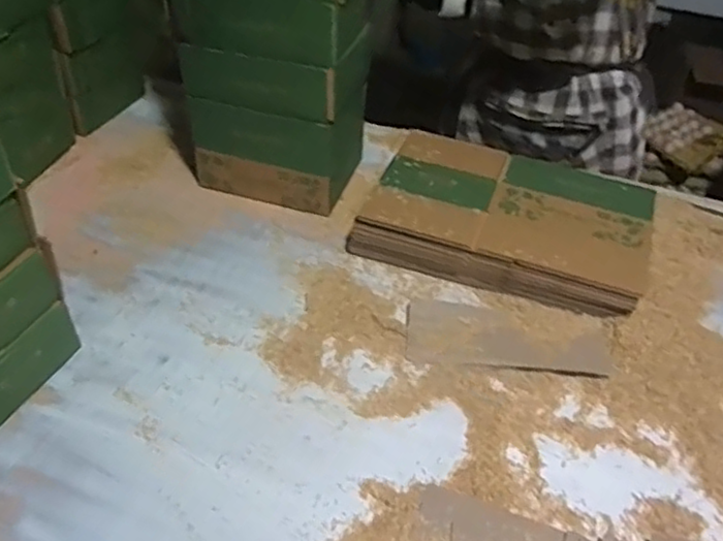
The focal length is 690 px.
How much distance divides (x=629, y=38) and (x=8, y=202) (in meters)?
0.99

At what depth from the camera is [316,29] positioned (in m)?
0.98

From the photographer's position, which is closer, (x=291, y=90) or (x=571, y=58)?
(x=291, y=90)

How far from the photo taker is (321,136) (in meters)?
1.11

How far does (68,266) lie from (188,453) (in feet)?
1.27

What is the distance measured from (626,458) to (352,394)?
36.1 cm

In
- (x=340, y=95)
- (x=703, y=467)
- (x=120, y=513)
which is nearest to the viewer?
(x=120, y=513)

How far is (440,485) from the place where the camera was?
2.751 feet

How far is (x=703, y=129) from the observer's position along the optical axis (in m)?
2.53

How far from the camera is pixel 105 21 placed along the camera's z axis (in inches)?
49.06

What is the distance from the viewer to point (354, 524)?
2.620ft

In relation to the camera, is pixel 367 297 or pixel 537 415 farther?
pixel 367 297

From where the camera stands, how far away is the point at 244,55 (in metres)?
1.06

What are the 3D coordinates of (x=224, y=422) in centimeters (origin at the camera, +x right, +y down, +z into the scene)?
(-17.6, 19.6, 89.1)

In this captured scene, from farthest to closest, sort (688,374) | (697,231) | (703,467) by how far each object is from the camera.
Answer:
(697,231) → (688,374) → (703,467)

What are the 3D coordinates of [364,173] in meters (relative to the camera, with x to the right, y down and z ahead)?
(0.005, -0.181, 1.303)

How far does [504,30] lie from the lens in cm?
118.9

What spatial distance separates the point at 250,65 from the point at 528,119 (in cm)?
50.0

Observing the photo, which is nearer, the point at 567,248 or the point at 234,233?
the point at 567,248

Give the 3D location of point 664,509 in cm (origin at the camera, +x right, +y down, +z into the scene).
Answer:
(36.6, 28.9, 83.8)

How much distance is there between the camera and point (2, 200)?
0.78 metres

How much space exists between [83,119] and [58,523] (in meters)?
0.82

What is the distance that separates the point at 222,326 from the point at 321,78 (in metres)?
0.39
